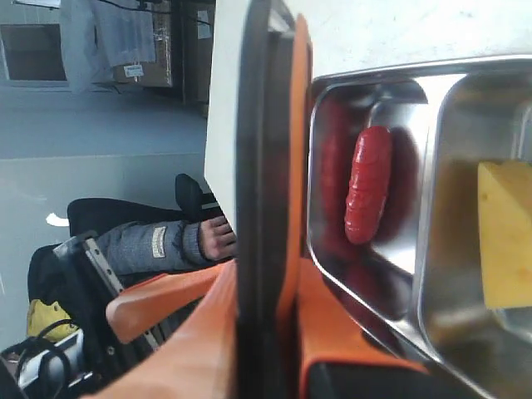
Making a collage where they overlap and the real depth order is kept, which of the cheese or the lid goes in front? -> the lid
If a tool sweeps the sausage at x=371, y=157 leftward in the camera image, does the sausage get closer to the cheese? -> no
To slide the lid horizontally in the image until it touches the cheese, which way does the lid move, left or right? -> right
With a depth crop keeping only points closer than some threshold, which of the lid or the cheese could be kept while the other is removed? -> the lid
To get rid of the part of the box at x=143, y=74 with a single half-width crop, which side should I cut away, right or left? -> left
